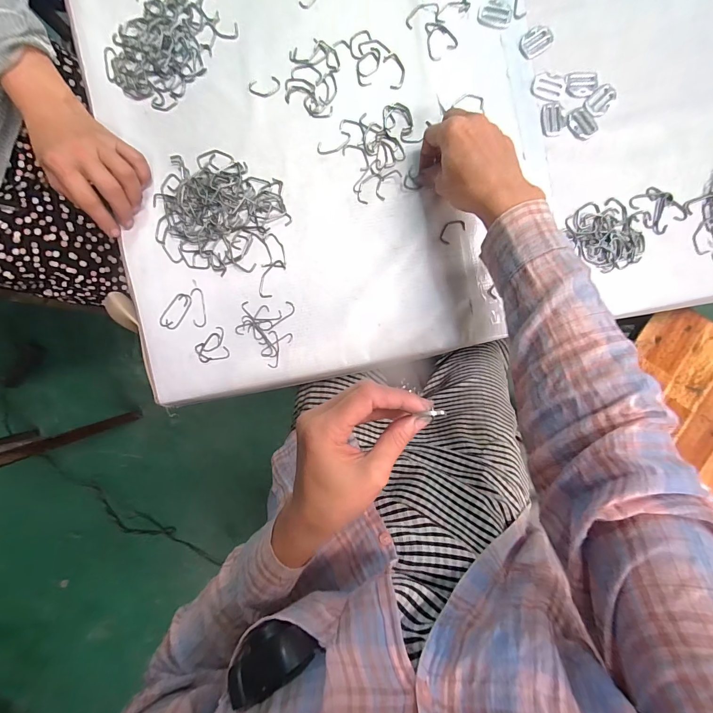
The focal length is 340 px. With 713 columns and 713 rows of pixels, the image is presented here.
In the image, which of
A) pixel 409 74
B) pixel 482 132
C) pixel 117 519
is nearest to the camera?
pixel 482 132

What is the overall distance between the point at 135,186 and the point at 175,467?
3.686ft

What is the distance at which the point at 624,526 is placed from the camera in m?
0.205

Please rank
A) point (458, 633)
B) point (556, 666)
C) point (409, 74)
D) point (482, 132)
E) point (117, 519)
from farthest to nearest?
point (117, 519)
point (409, 74)
point (482, 132)
point (458, 633)
point (556, 666)

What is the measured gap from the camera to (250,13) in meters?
0.365

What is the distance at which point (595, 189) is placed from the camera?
366 millimetres

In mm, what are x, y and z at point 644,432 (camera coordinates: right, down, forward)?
(180, 48, 212)

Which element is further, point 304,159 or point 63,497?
point 63,497

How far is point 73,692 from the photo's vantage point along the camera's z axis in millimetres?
1209

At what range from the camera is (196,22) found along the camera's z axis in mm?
364

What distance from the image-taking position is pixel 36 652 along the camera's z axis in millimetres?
1295

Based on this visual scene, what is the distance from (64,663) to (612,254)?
6.570 ft

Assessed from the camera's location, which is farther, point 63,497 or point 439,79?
point 63,497

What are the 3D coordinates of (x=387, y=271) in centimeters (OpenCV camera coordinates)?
(3.5, -9.4, 37.4)

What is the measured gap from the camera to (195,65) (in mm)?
366

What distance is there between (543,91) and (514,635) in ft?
1.626

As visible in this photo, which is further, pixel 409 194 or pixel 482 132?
pixel 409 194

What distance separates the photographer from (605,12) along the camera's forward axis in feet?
1.169

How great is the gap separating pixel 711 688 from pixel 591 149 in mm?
436

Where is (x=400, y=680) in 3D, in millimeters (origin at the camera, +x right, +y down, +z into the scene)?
(27, 198, 207)

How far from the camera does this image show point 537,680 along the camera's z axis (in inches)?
7.57

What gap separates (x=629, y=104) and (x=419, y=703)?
0.557 meters

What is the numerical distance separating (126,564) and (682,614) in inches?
61.03
